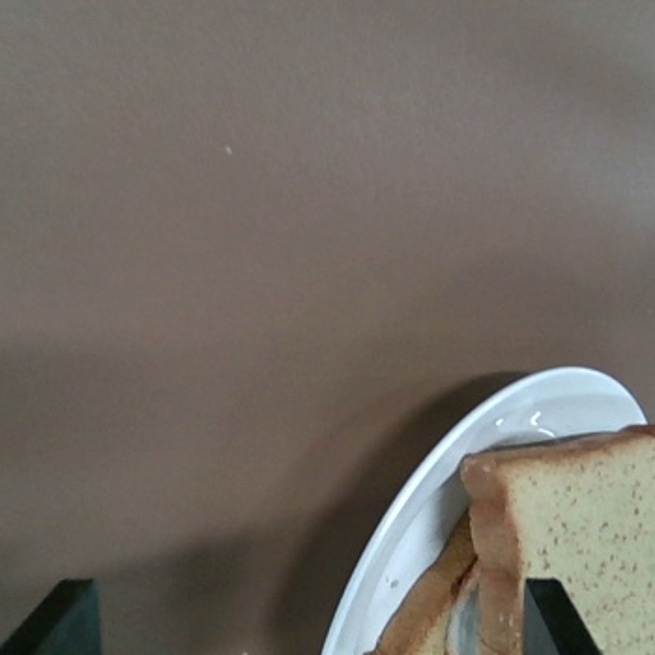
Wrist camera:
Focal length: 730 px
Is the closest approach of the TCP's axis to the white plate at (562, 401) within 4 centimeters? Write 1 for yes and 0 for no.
0

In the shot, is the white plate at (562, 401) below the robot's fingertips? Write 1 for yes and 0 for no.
0

